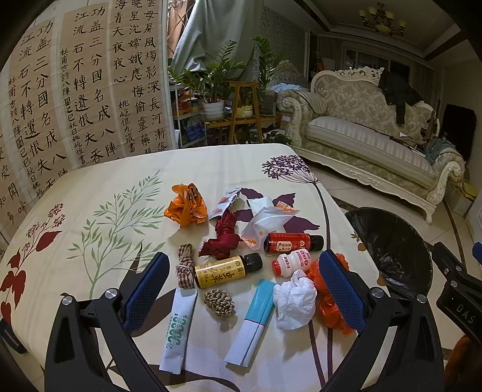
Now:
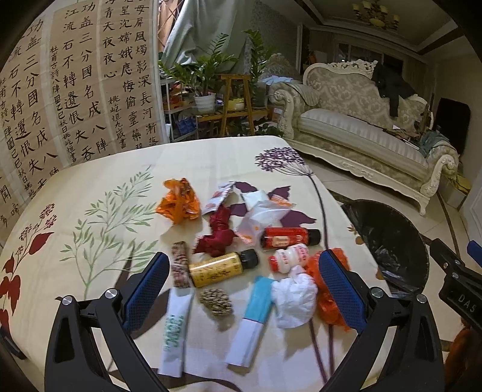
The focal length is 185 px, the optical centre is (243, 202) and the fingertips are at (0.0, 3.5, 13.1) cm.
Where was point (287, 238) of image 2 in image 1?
[290, 243]
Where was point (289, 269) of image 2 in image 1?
[291, 272]
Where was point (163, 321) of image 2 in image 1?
[167, 319]
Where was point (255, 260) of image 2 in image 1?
[259, 264]
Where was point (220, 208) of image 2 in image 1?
[226, 213]
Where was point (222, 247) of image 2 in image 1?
[227, 250]
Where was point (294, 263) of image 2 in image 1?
[296, 267]
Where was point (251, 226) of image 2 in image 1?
[255, 231]
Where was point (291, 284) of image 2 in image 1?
[292, 287]
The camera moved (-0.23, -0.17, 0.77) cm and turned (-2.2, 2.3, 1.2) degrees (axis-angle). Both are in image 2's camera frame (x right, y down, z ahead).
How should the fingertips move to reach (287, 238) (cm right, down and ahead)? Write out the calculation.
Same point in image 1: (290, 243)
Lens distortion: small
Corrected for the turn = (290, 243) rotated by (2.2, -2.3, -1.2) degrees = (283, 234)
Disparity in x = 283 - 287 = -4 px, too small to triangulate
Estimated depth ≈ 19.0 cm
Right of the camera ≈ 4.7 cm
Down from the camera ≈ 3.8 cm
Offset = (right, down, depth) - fingertips = (4.7, 3.8, 19.0) - (0.0, 3.5, 13.1) = (4.7, 0.3, 5.9) cm
Between the fingers? no
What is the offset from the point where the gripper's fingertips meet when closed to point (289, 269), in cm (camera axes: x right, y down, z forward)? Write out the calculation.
Same point in image 1: (291, 272)
Lens distortion: small
Corrected for the turn = (291, 272) rotated by (2.2, -2.3, -1.2) degrees = (284, 262)
Disparity in y = 262 - 269 = -7 px, too small to triangulate
Estimated depth ≈ 16.9 cm
Right of the camera ≈ 4.5 cm
Down from the camera ≈ 6.5 cm
Offset = (right, down, depth) - fingertips = (4.5, 6.5, 16.9) - (0.0, 3.5, 13.1) = (4.5, 3.0, 3.8) cm
Between the fingers? no
